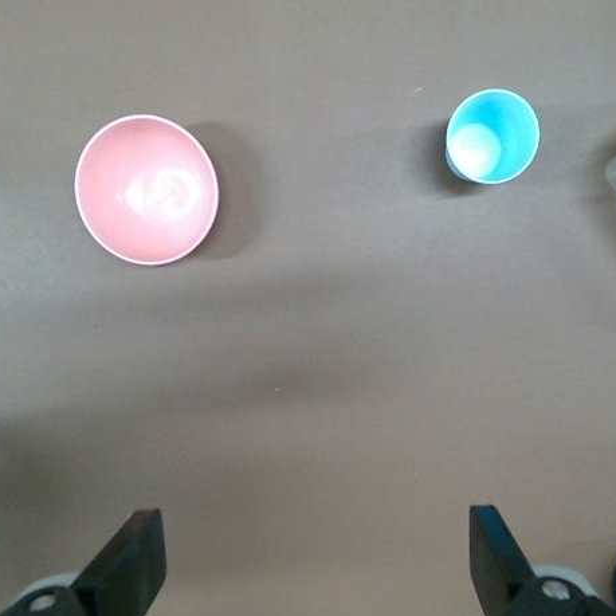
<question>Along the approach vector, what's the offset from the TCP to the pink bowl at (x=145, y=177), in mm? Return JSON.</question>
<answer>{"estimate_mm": 368}</answer>
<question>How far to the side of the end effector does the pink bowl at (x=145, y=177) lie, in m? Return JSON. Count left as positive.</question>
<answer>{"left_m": 0.191}</answer>
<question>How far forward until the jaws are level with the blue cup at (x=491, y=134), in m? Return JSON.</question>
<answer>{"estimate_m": 0.360}</answer>
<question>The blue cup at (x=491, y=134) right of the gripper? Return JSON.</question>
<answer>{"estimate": true}</answer>
